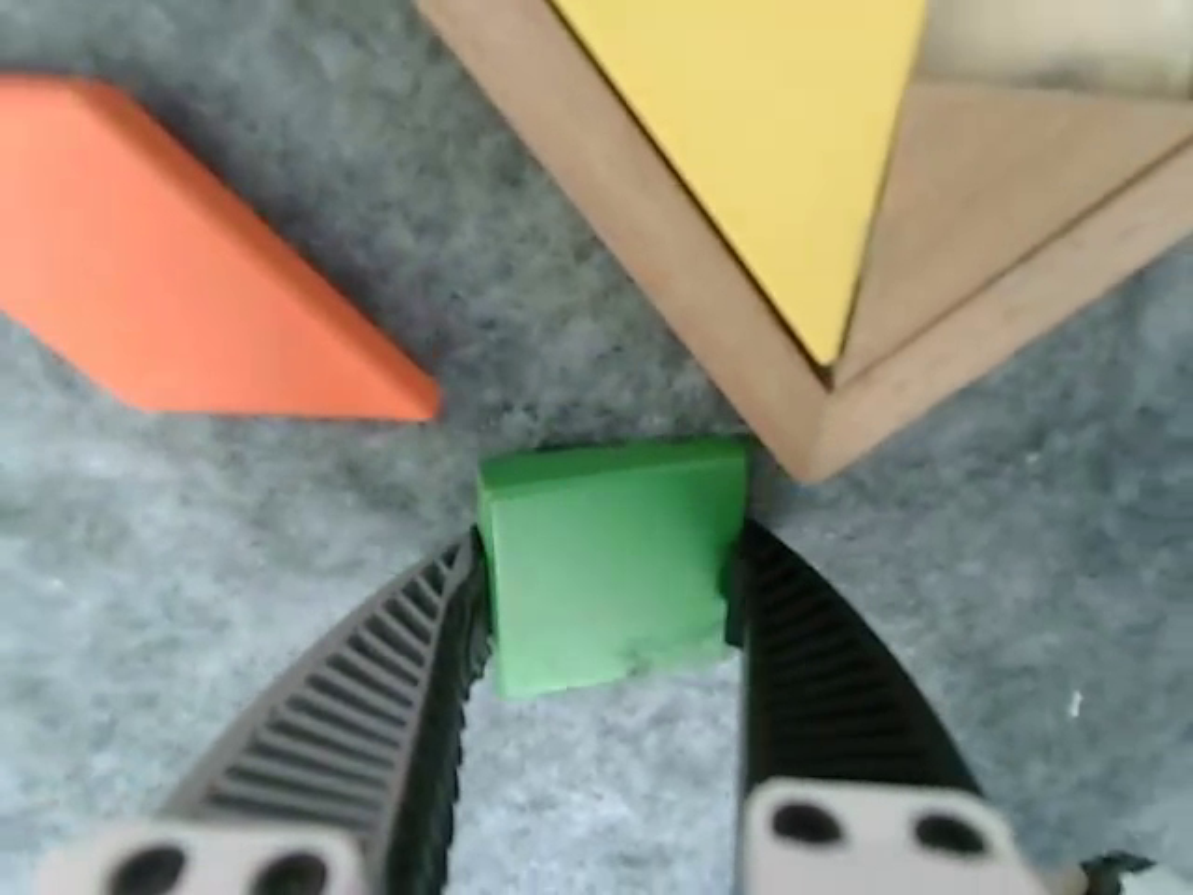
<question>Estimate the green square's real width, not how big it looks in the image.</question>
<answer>3.3 centimeters.</answer>
